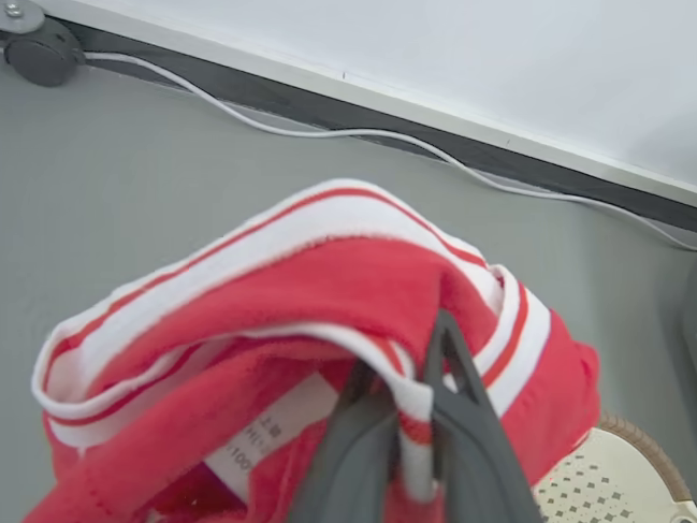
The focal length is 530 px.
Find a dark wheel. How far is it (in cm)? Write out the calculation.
Position in the image: (43, 52)
Edge pixels: (22, 78), (67, 29)
Size in pixels = √((67 − 22)² + (78 − 29)²) = 67 px
True size ≈ 5.5 cm
Depth = focal length × true size / size in pixels = 530 × 5.5 / 67 = 43.5 cm
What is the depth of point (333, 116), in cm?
52.4
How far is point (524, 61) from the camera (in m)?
0.488
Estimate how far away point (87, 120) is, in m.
0.434
